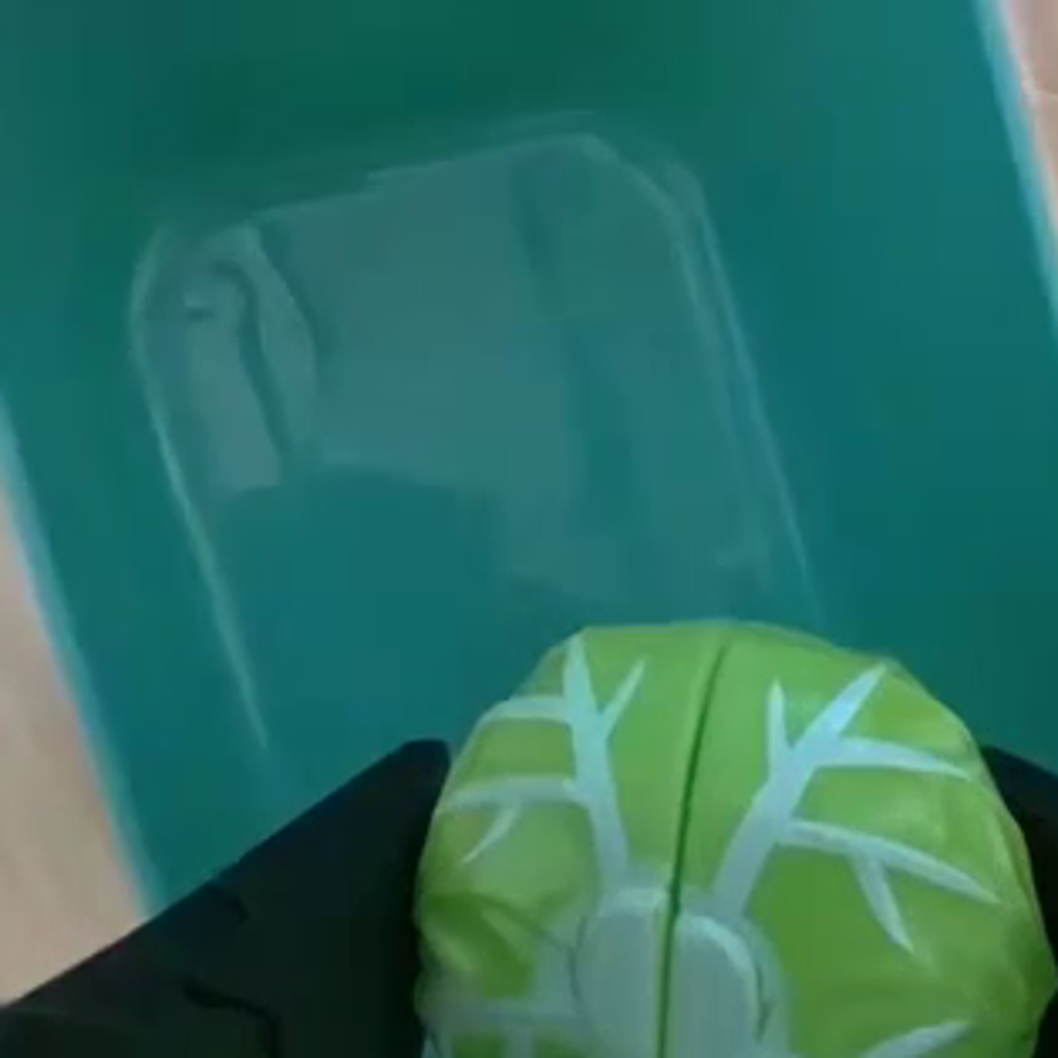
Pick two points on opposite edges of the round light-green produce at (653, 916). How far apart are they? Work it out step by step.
True size ≈ 4.6 cm
Edge pixels: (416, 916), (1042, 916)
Apparent size = 1042 − 416 = 626 px
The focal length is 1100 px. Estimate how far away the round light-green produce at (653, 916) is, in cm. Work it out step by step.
Distance = focal length × true size ÷ apparent size = 1100 × 4.6 ÷ 626 = 8.1 cm
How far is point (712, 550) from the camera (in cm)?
15.4
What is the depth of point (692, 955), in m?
0.075
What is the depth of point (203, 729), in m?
0.141
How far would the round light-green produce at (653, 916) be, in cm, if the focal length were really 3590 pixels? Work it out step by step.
Distance = focal length × true size ÷ apparent size = 3590 × 4.6 ÷ 626 = 26.4 cm
